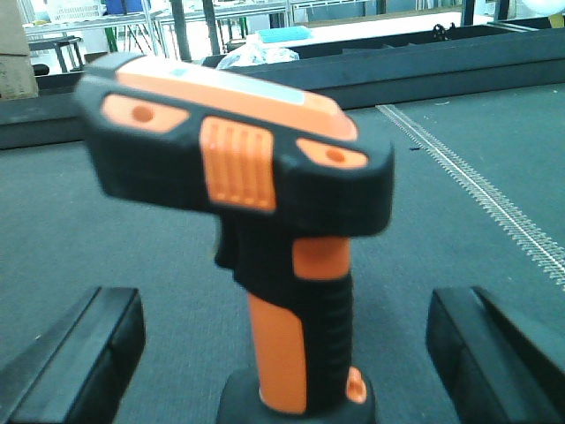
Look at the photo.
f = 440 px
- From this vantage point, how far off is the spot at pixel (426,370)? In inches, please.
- The spot at pixel (426,370) sits about 10.0 inches away.
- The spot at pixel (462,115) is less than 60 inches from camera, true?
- yes
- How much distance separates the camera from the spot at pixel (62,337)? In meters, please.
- Roughly 0.098 meters.
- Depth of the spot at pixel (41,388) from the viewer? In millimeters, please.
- Maybe 83 millimeters.
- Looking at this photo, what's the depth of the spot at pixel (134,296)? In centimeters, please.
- Maybe 11.6 centimeters.
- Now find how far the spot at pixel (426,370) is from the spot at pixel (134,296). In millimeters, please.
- It's about 200 millimeters.
